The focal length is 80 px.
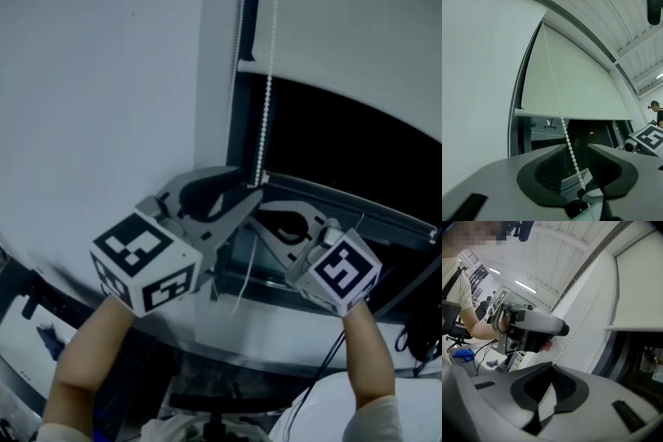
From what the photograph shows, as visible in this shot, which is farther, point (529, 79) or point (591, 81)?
point (591, 81)

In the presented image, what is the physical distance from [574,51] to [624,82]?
100.9 cm

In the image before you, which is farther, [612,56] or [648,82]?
[648,82]

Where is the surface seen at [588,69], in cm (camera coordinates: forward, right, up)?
(68.6, 33.1, 40.0)

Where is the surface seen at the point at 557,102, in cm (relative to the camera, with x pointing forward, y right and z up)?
(33.8, 2.0, 3.0)

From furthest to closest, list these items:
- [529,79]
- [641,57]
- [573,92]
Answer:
[641,57] > [573,92] > [529,79]

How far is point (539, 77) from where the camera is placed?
0.360 metres

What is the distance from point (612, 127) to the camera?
1.809ft

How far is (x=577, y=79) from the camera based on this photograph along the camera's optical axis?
1.668 feet

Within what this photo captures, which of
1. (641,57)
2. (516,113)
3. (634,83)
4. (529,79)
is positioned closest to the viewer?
(516,113)

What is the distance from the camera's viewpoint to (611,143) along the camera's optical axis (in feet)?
1.765

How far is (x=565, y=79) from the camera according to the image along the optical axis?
1.462 ft

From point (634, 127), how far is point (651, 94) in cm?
274.8

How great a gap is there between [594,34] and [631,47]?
2.798ft

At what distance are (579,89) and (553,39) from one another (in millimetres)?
510

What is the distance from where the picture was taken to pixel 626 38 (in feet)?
2.397

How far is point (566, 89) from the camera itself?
0.415 meters

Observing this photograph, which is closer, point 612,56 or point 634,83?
point 612,56

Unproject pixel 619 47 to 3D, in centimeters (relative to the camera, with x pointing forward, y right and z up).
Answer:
(92.7, 114.3, 117.2)

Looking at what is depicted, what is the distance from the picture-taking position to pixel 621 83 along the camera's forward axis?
99.5cm

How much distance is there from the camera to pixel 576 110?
389 millimetres

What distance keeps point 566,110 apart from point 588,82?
1.232 feet

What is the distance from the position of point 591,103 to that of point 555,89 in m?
0.258
